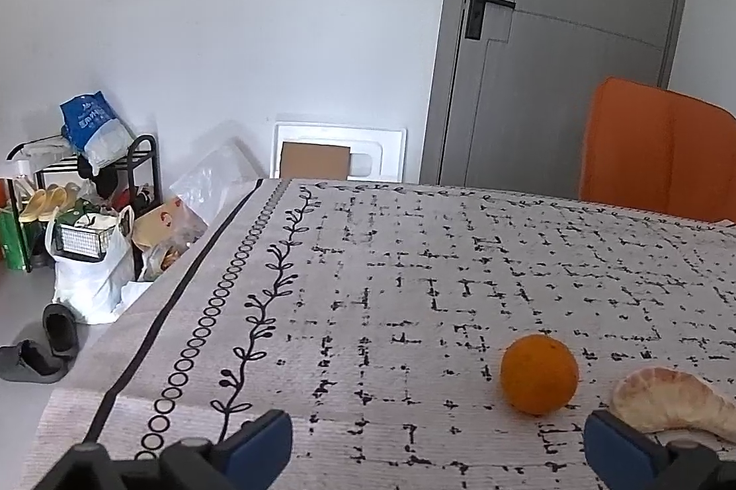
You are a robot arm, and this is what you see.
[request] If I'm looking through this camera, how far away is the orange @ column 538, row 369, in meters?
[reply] 0.23 m.
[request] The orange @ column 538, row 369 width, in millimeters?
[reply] 39 mm.
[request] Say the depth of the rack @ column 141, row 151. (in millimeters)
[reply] 1480 mm.
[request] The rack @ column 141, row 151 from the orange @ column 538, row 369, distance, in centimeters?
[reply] 177 cm.
